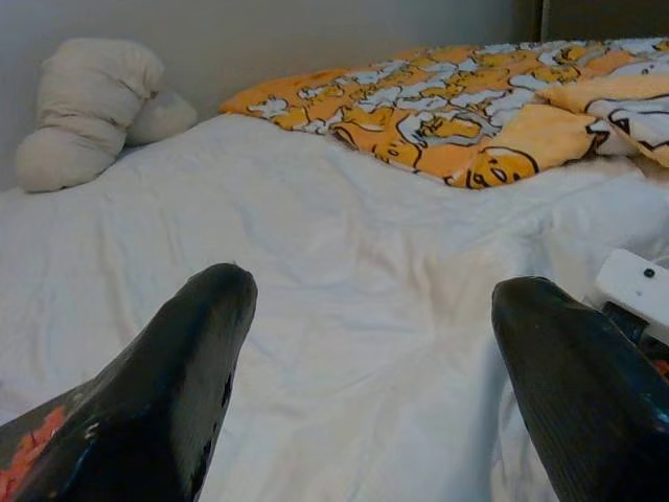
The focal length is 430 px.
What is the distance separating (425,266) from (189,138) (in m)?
0.826

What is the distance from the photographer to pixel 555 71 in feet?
2.999

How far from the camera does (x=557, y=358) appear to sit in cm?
7.4

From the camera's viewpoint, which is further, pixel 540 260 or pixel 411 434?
pixel 540 260

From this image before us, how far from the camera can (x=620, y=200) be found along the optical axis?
0.455m

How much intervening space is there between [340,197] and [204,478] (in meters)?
0.564

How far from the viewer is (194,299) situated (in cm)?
8.1

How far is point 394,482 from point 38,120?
109.1 cm

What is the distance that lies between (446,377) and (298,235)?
29.0cm

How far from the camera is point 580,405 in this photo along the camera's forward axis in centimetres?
6.7

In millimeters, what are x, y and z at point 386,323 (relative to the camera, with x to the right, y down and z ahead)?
(44, 65, 390)

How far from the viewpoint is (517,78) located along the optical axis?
0.909 metres

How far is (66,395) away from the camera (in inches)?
15.22

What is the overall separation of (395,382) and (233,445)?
0.431 feet

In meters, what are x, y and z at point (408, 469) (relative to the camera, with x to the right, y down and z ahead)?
(0.047, 0.144, 0.282)

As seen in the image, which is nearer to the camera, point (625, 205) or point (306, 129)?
point (625, 205)

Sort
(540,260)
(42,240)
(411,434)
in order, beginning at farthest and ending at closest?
(42,240) → (540,260) → (411,434)

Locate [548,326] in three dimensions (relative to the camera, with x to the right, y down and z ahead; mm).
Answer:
(39, 14, 78)

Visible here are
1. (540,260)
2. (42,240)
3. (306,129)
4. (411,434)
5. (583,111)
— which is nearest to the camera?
(411,434)

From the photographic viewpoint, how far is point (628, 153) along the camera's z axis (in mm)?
532

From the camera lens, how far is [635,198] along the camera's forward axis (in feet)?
1.496

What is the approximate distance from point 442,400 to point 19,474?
12.96 inches
